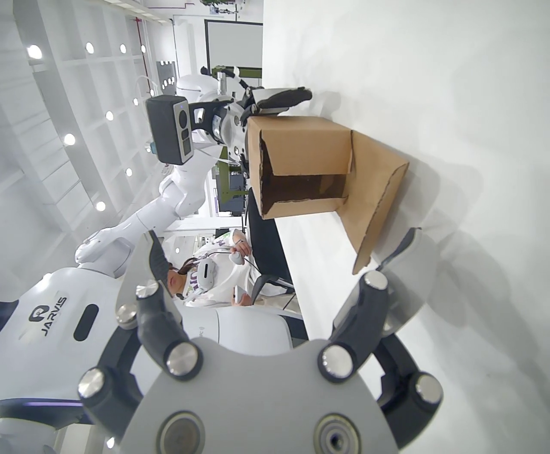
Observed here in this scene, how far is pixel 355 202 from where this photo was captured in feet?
0.523

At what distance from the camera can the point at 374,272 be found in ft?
0.257

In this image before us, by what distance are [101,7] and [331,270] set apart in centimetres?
752.6

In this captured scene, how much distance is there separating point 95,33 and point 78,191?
3672 mm

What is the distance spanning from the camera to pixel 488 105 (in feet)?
0.236

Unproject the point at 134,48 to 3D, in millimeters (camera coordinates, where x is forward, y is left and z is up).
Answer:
(5445, 3886, 4723)

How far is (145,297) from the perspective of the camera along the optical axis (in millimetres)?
74

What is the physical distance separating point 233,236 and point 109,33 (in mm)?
6906

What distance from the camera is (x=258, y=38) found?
136.1cm

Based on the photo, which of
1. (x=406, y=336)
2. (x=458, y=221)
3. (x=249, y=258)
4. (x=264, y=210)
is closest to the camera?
(x=458, y=221)

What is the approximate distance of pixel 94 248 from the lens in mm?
507

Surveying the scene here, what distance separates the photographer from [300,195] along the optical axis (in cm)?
18.9

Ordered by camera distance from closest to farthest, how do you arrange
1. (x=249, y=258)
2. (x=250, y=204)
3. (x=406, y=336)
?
(x=406, y=336) < (x=250, y=204) < (x=249, y=258)

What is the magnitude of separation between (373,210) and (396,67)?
0.287 feet

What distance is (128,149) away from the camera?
5488 mm

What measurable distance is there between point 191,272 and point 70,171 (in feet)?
16.486

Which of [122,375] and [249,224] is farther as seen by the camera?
[249,224]

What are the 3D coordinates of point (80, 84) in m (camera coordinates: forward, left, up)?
(4.026, 4.063, 2.778)

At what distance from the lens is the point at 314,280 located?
0.989 feet

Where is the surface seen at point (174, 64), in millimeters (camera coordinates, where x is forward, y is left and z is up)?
(5999, 2942, 4561)

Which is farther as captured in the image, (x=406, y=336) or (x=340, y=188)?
(x=340, y=188)

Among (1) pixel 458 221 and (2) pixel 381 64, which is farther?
(2) pixel 381 64

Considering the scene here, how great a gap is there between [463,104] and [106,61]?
7.066 metres
